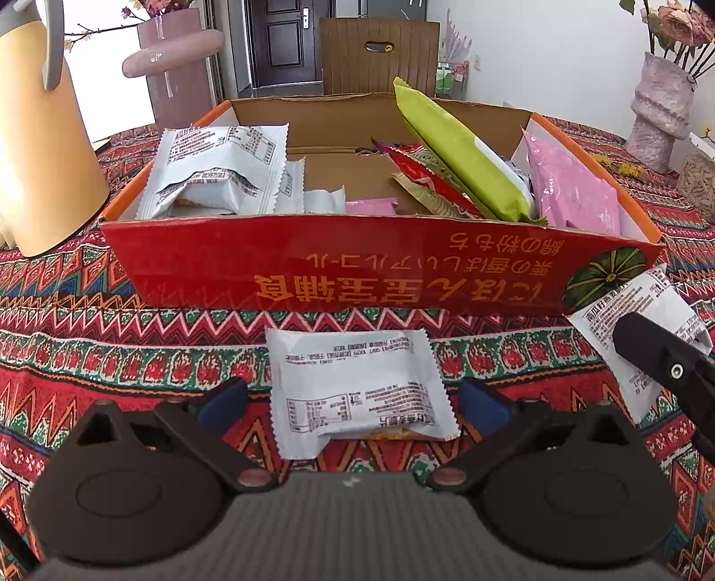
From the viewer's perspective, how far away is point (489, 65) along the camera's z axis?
1274mm

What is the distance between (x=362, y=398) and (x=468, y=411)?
0.045 meters

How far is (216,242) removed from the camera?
5.65 inches

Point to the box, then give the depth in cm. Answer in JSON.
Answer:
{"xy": [358, 268], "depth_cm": 15.5}

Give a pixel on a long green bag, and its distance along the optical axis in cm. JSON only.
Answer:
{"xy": [469, 157], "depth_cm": 16.0}

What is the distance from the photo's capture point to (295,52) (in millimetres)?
3485

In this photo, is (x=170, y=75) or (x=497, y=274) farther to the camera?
(x=170, y=75)

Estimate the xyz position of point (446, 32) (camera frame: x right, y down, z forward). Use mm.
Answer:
(648, -1845, 1712)

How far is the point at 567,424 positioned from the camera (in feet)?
0.252

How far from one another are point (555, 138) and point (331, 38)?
952 millimetres

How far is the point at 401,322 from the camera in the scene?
0.602ft

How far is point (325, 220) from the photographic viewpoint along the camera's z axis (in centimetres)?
13.3

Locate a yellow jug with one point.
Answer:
[40,148]

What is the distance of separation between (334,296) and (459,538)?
0.139 meters

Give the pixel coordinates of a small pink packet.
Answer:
(371,207)

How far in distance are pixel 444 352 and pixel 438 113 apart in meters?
0.142

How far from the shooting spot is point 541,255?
14.2 centimetres

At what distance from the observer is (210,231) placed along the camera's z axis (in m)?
0.138

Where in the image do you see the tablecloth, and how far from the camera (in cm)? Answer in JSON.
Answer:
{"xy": [134, 358], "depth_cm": 16.3}

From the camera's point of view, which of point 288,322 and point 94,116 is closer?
point 288,322

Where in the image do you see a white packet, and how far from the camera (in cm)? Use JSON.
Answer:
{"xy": [358, 389], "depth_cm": 14.1}

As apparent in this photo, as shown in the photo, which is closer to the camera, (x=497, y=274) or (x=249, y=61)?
(x=497, y=274)

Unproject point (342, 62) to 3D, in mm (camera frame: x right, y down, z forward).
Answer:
(-35, -765, 888)
